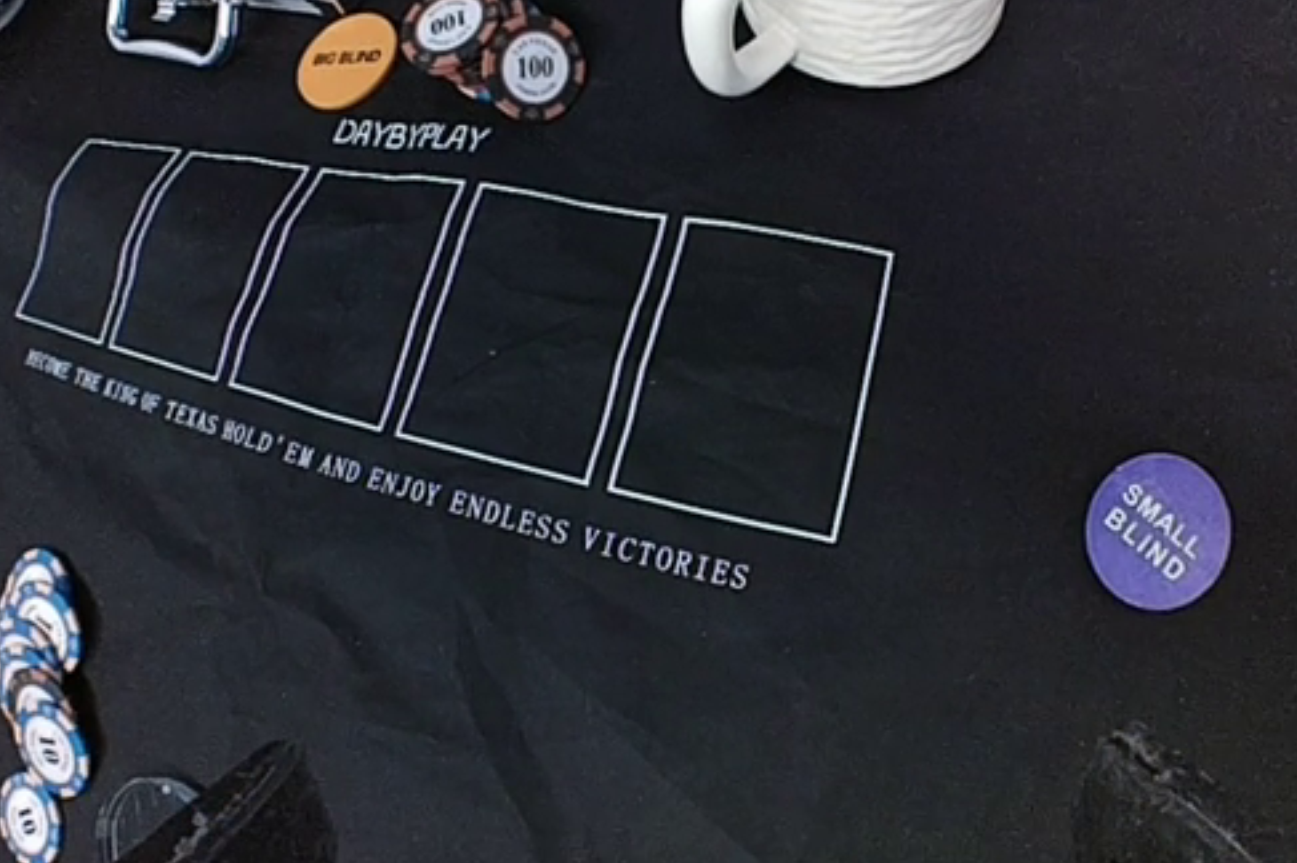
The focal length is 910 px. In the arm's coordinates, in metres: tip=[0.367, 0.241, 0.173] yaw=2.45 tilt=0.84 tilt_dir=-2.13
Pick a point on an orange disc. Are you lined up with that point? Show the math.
Orange disc: at (347, 65)
Going straight down, the gripper lands at: (792, 729)
Gap right in the image: about -0.170 m
Gap up in the image: about 0.257 m
Image right, in the arm's axes = (cos(yaw), sin(yaw)) = (cos(2.45), sin(2.45)) = (-0.770, 0.638)
Image up, in the arm's axes = (-sin(yaw), cos(yaw)) = (-0.638, -0.770)
Move = gap right * image right + gap up * image up = -0.170 * (-0.770, 0.638) + 0.257 * (-0.638, -0.770) = (-0.033, -0.306) m
Goal = tip + move = (0.367, 0.241) + (-0.033, -0.306) = (0.334, -0.065) m
Distance to move = sqrt((-0.033)^2 + (-0.306)^2) = 0.308 m
Lined up (within 0.02 m)? 0.308 >= 0.02, so no
